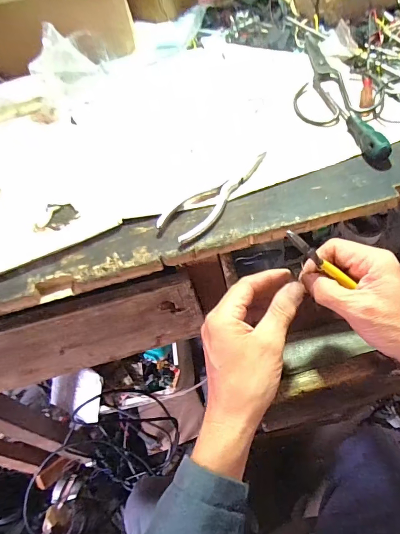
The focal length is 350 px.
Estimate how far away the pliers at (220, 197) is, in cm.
37.2
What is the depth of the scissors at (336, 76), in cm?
48.5
